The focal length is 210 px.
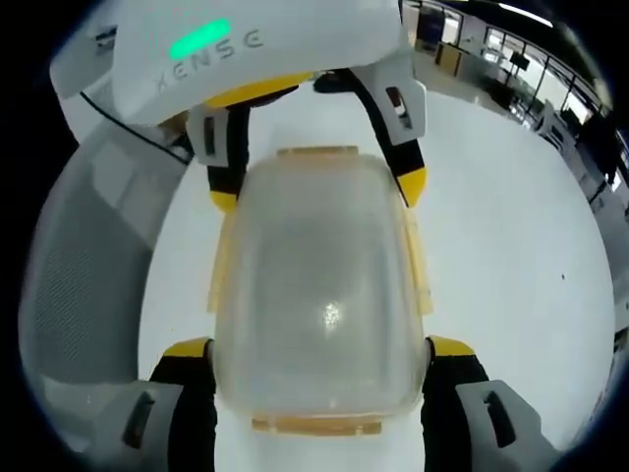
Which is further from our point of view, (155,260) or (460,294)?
(155,260)

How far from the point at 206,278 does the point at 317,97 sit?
37.3 cm

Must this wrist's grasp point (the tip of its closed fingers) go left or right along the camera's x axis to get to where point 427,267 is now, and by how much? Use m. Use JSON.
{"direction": "right", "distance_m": 0.094}

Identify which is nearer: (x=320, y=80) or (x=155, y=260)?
(x=155, y=260)

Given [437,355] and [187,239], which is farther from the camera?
[187,239]

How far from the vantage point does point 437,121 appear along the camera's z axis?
30.1 centimetres

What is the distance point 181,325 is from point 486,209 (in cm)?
38.8

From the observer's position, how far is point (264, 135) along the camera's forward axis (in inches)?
11.16

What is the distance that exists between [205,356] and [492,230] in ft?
1.002

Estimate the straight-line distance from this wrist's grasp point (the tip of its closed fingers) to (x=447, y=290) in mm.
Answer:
122

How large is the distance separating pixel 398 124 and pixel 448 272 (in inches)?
6.09

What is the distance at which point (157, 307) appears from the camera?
6.82 inches

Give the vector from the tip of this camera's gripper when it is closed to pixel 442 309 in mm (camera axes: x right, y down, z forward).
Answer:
(105, 6, 34)

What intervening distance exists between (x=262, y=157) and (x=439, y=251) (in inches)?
9.62

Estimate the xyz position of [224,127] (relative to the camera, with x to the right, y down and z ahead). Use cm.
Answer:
(-5.3, -6.5, 9.6)

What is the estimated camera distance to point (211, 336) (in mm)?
161

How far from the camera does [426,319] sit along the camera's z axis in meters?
0.160

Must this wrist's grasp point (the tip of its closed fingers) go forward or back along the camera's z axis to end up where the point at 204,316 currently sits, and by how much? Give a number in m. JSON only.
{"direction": "forward", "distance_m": 0.042}

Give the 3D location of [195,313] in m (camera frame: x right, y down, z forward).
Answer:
(-0.121, 0.069, 0.171)

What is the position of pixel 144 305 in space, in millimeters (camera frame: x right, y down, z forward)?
(-203, 73, 174)

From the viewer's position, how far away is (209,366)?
0.073 meters

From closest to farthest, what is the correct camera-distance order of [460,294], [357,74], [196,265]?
1. [357,74]
2. [460,294]
3. [196,265]

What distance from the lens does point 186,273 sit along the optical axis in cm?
19.0

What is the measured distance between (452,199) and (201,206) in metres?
0.312

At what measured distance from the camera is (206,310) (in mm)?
172

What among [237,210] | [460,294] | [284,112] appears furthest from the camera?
[284,112]

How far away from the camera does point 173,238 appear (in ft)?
0.690
